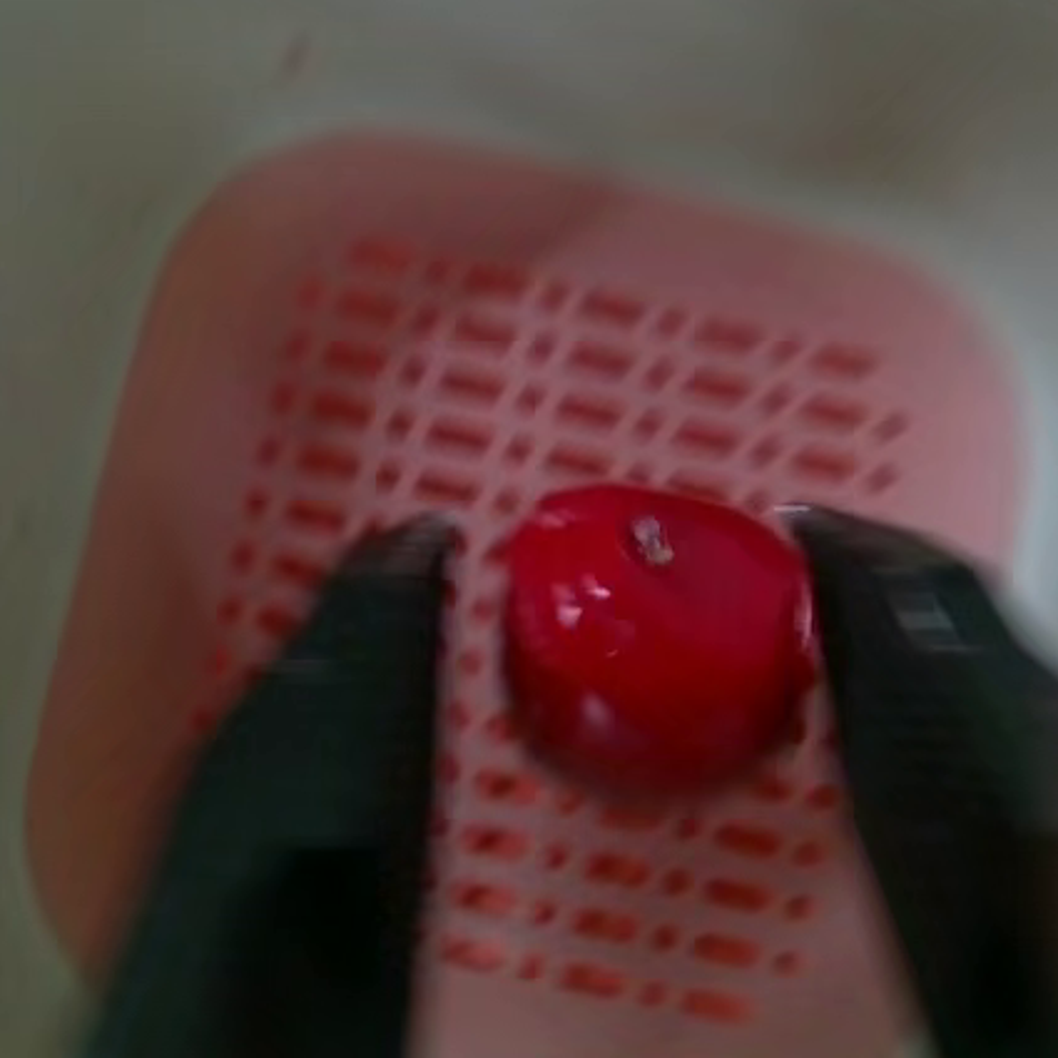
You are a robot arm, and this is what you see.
If the photo were read like a map with north at the top, which of the loose cherry near <663, 638> or the red colander would be further south?
A. the loose cherry
B. the red colander
Answer: A
Suppose the wrist-camera picture is spun 180 degrees. Of the red colander or the loose cherry near <663, 638>, which ends up closer to the image's top?
A. the red colander
B. the loose cherry
Answer: B
